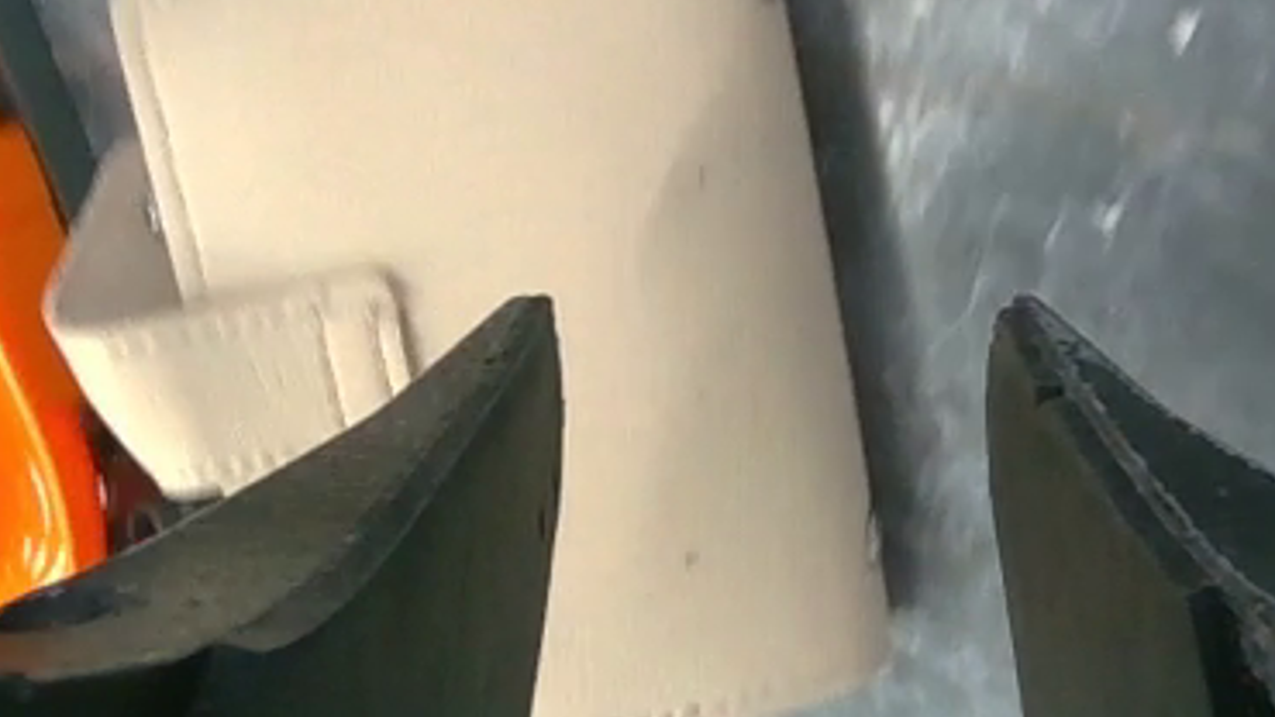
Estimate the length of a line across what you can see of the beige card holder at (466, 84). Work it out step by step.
Real size ≈ 9.1 cm
Edge pixels: (93, 401), (828, 265)
Apparent size = √((828 - 93)² + (401 - 265)²) = 747 px
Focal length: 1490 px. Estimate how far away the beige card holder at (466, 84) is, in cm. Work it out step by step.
Depth = focal length · real size / apparent size = 1490 · 9.1 / 747 = 18.2 cm
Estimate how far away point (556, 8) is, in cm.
17.6
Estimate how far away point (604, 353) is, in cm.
17.8
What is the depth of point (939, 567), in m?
0.194
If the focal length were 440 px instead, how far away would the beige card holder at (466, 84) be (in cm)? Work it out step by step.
Depth = focal length · real size / apparent size = 440 · 9.1 / 747 = 5.4 cm
